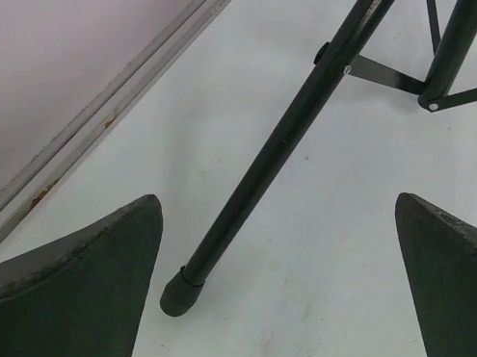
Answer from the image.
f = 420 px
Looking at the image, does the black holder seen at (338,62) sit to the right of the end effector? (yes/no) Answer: Yes
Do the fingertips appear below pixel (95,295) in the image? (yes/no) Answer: No
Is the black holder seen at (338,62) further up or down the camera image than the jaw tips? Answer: Up
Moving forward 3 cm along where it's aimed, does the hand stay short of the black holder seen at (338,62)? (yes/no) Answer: Yes
